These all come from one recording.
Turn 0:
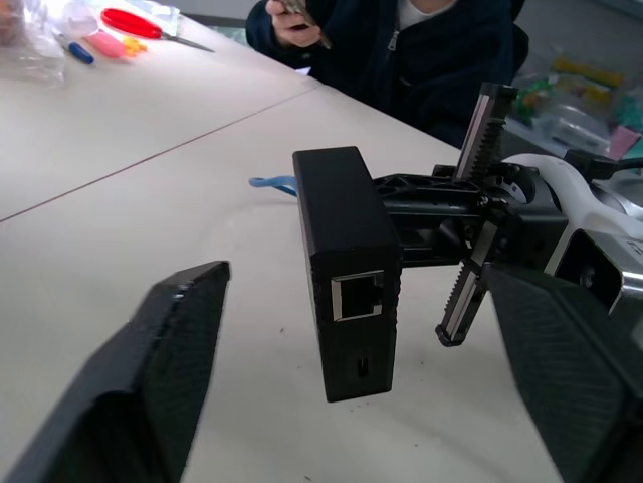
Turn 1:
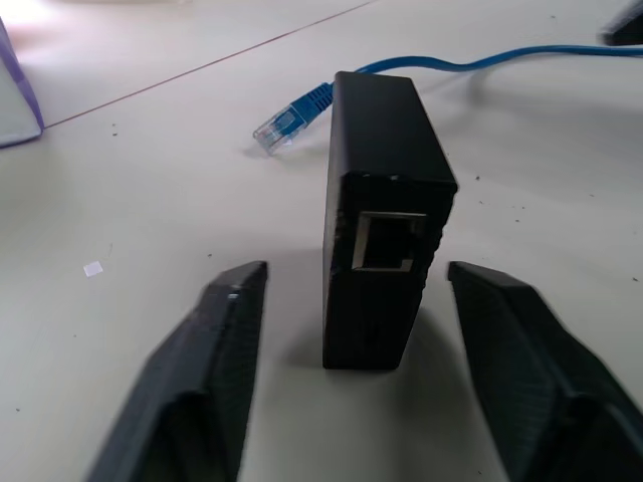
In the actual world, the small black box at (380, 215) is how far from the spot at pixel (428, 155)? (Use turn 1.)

0.6 inches

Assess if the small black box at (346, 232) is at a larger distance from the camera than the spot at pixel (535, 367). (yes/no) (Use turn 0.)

yes

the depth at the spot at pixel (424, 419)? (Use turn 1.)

I'd estimate 3.4 inches.

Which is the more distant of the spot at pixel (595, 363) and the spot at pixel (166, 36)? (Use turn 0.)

The spot at pixel (166, 36) is farther.

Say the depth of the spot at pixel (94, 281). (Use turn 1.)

Around 4.6 inches.

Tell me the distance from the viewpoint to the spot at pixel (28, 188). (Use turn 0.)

Around 10.6 inches.

